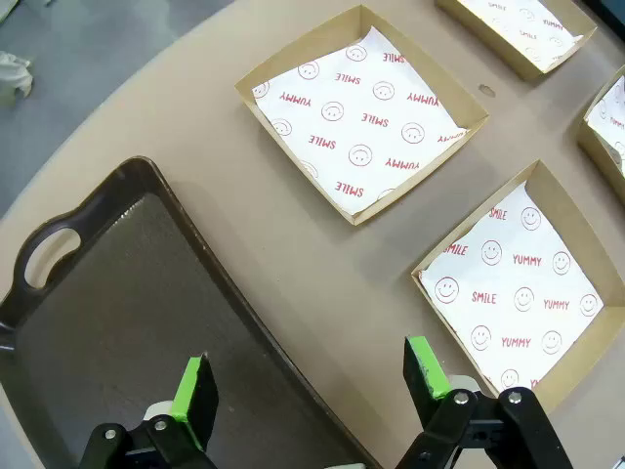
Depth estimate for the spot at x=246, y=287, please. Approx. 251 mm
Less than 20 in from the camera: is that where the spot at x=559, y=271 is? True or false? True
